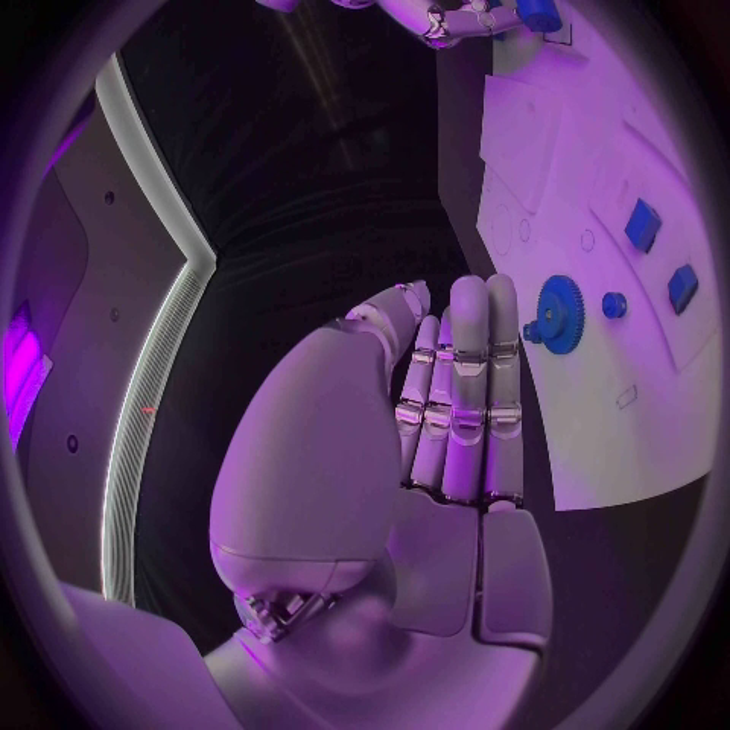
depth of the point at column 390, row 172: 0.93 m
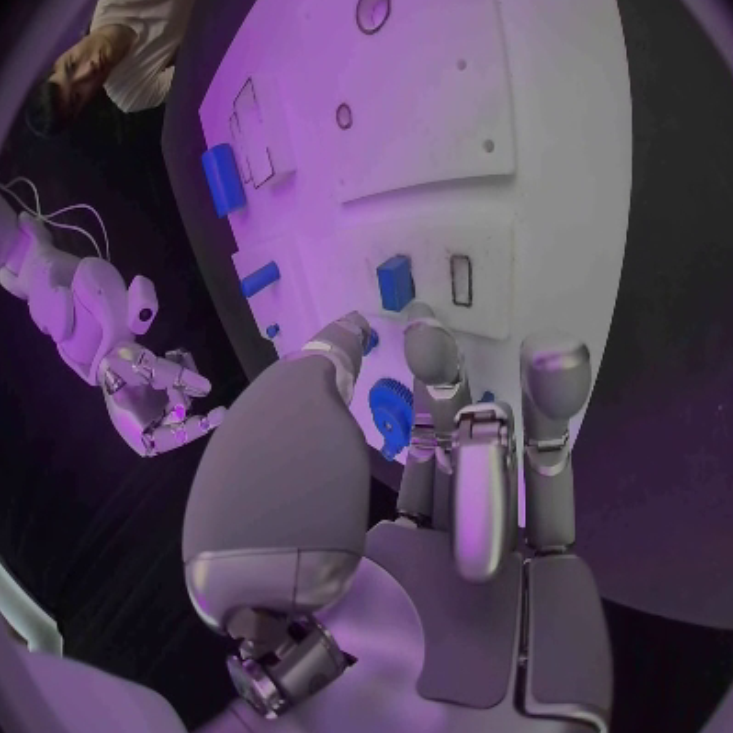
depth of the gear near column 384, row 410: 0.21 m
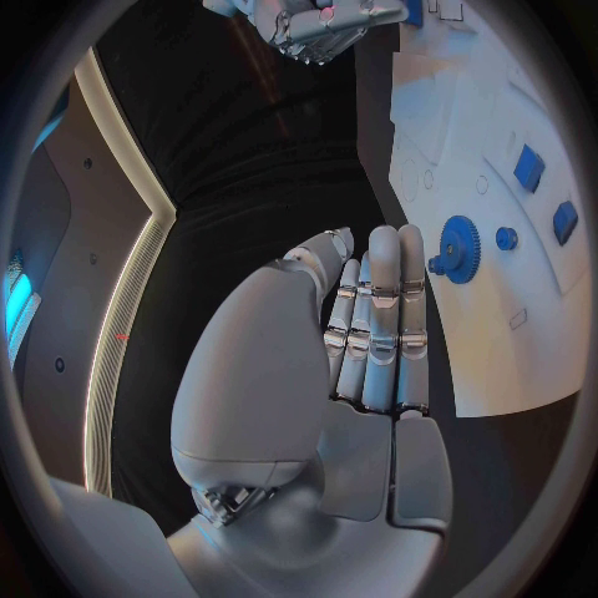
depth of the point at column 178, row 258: 1.11 m
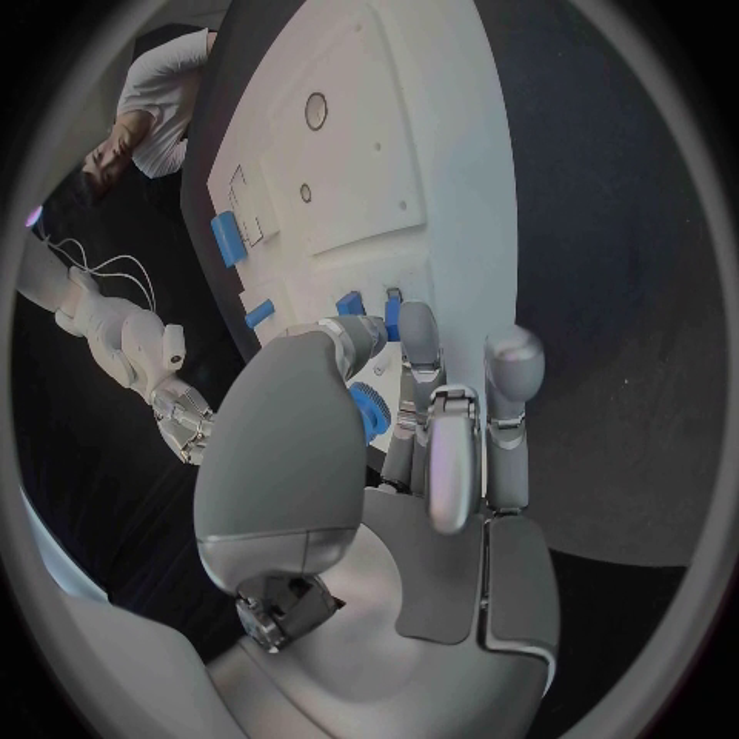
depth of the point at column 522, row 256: 0.09 m
